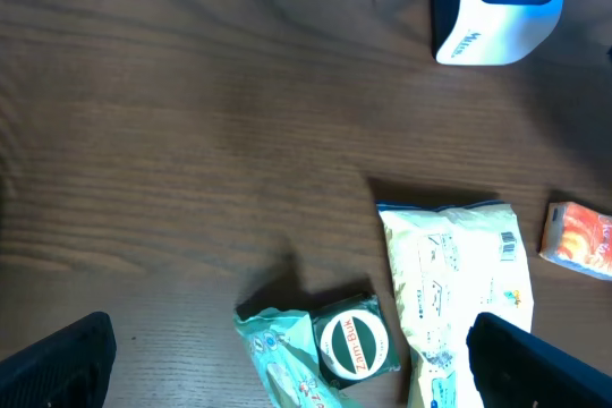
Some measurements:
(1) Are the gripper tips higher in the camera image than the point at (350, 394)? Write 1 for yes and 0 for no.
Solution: 1
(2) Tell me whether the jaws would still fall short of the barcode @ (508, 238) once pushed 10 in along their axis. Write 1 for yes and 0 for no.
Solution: 0
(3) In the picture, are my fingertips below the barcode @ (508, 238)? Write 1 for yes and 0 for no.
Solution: 1
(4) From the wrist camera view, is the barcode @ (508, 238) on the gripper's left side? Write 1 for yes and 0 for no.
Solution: 0
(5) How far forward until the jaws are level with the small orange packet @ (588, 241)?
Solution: 19.8 cm
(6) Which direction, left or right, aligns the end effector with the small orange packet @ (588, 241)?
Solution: right
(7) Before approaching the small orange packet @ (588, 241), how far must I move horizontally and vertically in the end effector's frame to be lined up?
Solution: right by 25.9 cm; down by 9.5 cm
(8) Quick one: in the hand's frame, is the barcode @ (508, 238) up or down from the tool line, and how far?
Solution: down by 8.2 cm
